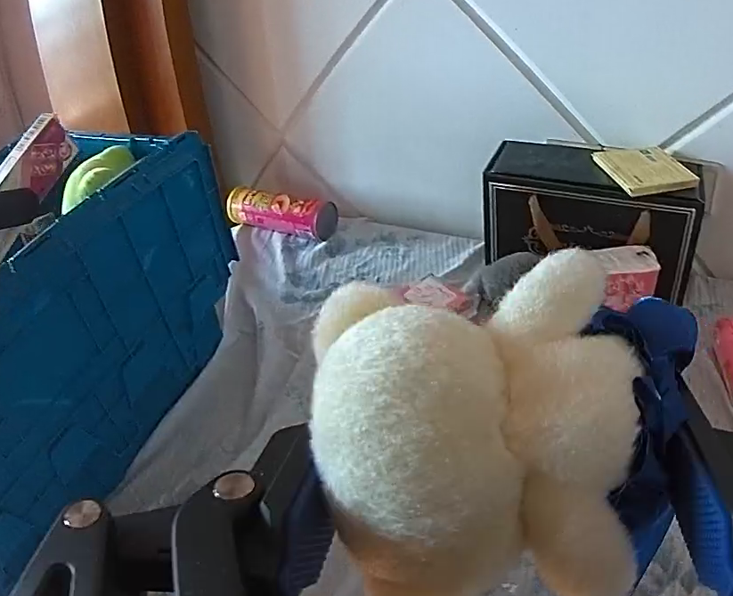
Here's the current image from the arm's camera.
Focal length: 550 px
(1) Checking: how far is the crate located at [43, 393] from my camera right now in centimetres? No need to be exact. Digits only.
Solution: 44
(2) is the cream plush toy located at [470, 437] closer than 10 cm to the camera
Answer yes or no.
Solution: yes
(3) Is there a black gift box in this image? Answer yes or no.
Solution: yes
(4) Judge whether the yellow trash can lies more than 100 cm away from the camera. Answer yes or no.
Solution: can't see any yellow trash can
(5) From the camera, how far is the pink snack can in centimetres? No need to be exact. Digits only.
Solution: 93
